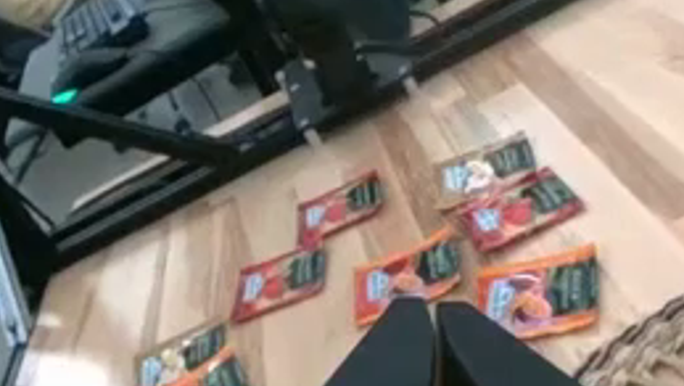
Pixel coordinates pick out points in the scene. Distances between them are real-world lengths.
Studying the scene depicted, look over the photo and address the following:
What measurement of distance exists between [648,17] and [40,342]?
0.599 metres

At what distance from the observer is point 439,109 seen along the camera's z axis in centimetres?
76.7

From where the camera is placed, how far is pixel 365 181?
2.366ft

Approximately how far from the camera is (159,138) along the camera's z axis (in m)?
0.860

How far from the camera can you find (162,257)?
78.7cm

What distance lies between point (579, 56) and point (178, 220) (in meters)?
0.403

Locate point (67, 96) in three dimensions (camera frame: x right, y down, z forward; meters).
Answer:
(-0.379, -0.133, 1.185)

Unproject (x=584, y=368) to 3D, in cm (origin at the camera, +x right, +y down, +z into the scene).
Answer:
(12.3, 8.9, 43.3)

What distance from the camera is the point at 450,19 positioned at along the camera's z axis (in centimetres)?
87.9

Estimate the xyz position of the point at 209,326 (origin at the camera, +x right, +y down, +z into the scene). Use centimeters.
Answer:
(-9.8, 10.0, 64.4)

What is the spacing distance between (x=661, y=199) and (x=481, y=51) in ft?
1.133

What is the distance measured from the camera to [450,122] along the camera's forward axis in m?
0.738

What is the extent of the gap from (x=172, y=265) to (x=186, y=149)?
0.151 m

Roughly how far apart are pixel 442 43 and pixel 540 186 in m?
0.301

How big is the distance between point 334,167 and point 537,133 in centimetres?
19.6

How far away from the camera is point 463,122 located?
2.379ft

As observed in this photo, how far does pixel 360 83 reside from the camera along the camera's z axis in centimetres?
84.4

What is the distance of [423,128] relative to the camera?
0.751m
